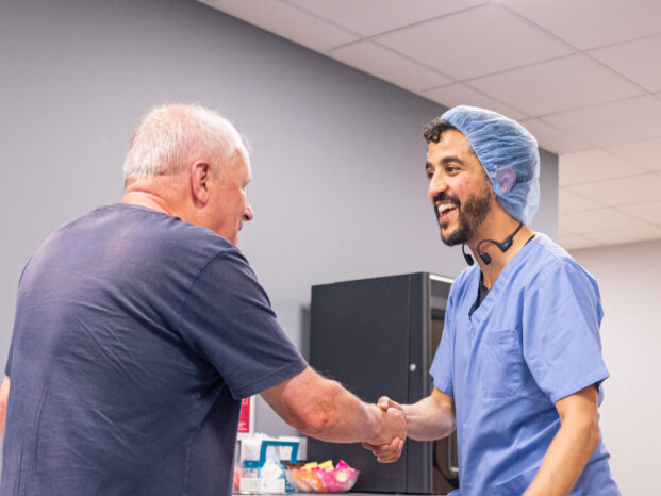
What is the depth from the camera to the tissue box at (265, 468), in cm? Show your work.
Edge pixels: (240, 460), (297, 460)
Actual span across the view ≈ 19.4 cm
Apparent span = 297 - 240 = 57 px
Focal length ≈ 910 px
Depth = focal length * actual span / apparent span = 910 * 19.4 / 57 = 309.7 cm
